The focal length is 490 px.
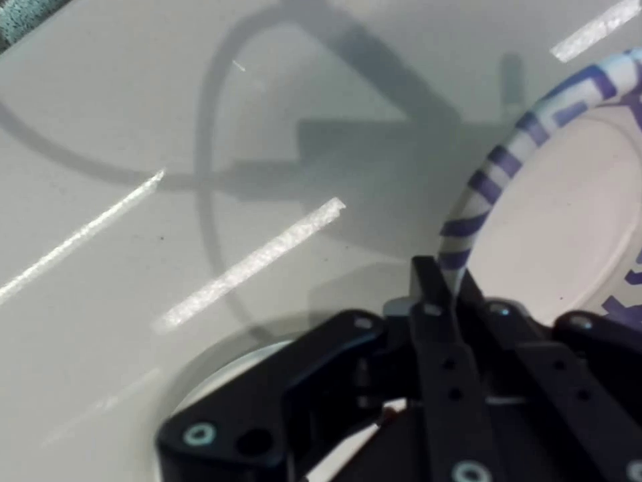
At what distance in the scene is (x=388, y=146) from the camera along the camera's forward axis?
191 millimetres

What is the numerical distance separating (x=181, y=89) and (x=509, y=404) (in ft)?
0.469

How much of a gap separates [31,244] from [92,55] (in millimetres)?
73

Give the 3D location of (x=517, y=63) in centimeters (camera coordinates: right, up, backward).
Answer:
(7.5, 6.8, -18.5)

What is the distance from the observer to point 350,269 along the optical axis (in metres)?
0.210

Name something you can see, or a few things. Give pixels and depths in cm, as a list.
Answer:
- bowl [602, 200]: 20.4 cm

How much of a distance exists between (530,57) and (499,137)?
32 millimetres

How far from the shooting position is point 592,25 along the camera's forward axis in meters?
0.183

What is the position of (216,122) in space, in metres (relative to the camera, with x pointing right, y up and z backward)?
(-0.037, 0.043, -0.179)

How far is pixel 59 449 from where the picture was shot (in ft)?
0.740

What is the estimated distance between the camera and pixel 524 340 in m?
0.108

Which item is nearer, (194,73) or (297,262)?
(194,73)

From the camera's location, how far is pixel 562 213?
0.214 metres

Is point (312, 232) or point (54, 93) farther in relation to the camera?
point (312, 232)

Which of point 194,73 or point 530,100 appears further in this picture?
point 530,100

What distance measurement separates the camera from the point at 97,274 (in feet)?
0.641

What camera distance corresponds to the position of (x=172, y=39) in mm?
166

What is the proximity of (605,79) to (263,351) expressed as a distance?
154 mm
